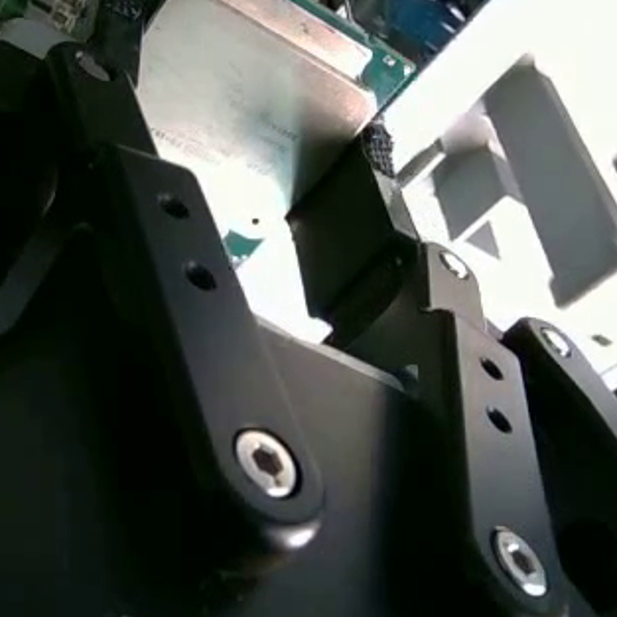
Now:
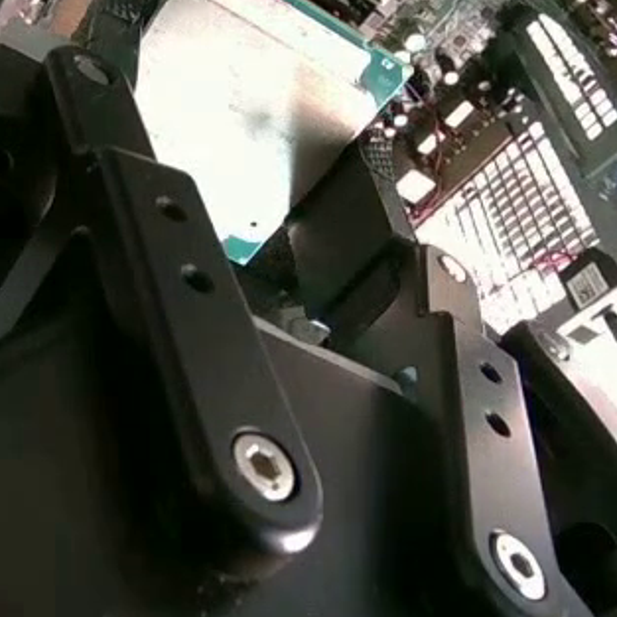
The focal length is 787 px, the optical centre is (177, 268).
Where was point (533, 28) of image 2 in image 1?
out of view
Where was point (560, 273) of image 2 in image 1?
hidden
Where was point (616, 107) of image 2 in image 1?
out of view
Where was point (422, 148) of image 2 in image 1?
hidden
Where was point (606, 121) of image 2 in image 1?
out of view
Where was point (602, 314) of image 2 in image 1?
hidden
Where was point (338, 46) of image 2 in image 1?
moved
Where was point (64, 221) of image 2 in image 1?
on the gripper
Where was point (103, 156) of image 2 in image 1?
on the gripper
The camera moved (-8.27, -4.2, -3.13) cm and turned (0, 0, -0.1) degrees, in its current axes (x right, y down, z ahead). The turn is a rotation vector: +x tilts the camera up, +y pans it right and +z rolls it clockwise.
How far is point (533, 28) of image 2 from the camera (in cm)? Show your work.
In image 1: out of view, so can't triangulate
Estimated depth: about 31.4 cm
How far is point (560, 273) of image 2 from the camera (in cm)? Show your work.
In image 1: hidden, so can't triangulate
Estimated depth: about 25.7 cm
